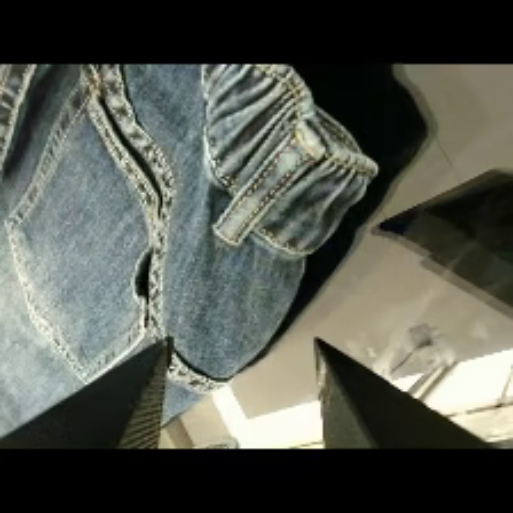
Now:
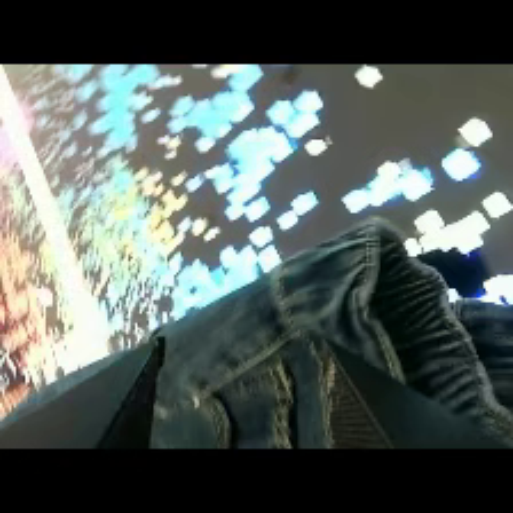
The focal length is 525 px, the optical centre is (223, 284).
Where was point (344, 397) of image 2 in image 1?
on the gripper
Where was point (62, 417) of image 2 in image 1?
on the gripper
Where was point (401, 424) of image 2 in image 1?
on the gripper
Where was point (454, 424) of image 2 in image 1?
on the gripper
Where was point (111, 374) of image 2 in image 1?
on the gripper
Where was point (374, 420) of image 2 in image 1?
on the gripper
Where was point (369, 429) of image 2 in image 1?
on the gripper
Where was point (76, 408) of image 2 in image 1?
on the gripper
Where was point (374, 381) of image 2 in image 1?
on the gripper
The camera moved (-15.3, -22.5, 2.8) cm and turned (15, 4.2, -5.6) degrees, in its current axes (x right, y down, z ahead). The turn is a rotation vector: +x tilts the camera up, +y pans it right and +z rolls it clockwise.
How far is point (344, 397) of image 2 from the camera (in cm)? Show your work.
Match in image 1: it moves with the camera, so can't triangulate
Estimated depth: about 14.3 cm
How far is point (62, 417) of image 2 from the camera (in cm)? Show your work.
Match in image 1: it moves with the camera, so can't triangulate
Estimated depth: about 11.1 cm
